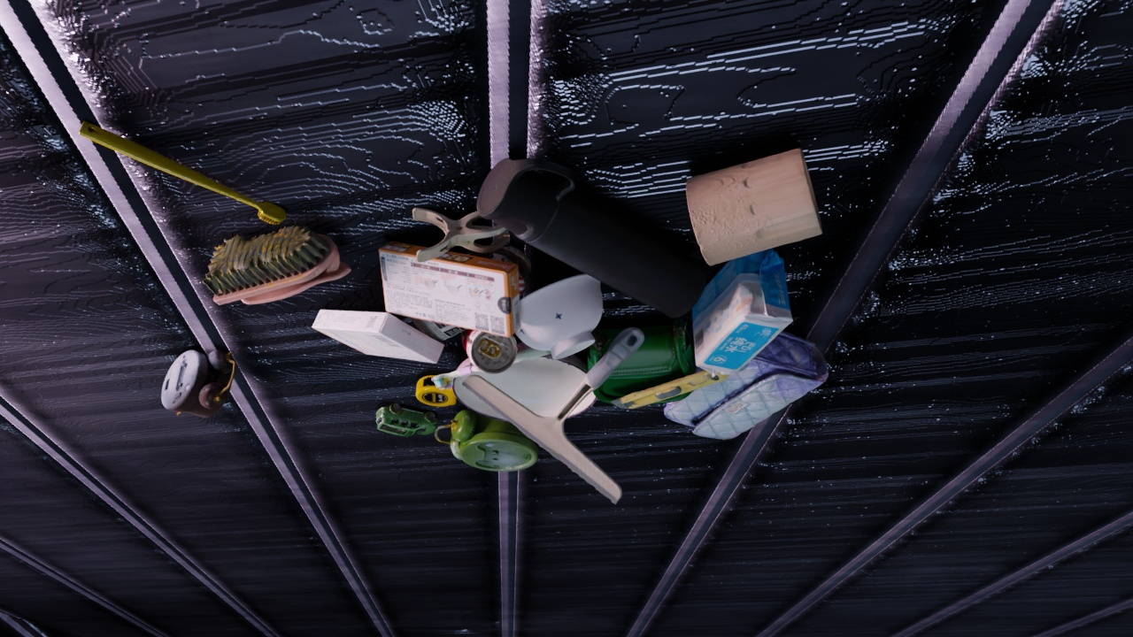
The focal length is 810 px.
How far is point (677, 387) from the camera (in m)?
0.957
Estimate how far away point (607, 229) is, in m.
0.753
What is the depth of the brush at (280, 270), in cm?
85.2
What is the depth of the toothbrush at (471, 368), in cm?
97.2
